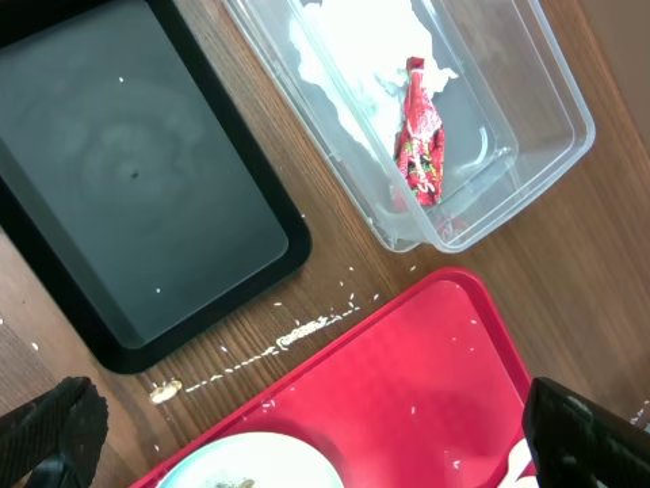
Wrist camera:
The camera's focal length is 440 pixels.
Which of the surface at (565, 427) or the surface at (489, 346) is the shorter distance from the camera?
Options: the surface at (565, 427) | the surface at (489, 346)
the surface at (565, 427)
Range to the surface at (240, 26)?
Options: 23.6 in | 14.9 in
14.9 in
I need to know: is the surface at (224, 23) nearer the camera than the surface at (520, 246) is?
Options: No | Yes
Yes
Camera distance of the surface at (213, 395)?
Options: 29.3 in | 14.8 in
14.8 in
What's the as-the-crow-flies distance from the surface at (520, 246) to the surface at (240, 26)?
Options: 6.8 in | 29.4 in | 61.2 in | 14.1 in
14.1 in
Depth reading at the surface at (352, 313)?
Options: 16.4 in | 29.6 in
16.4 in
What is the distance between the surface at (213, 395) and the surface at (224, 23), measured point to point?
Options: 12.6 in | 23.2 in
12.6 in
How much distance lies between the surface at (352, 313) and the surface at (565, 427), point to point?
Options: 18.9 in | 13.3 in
13.3 in
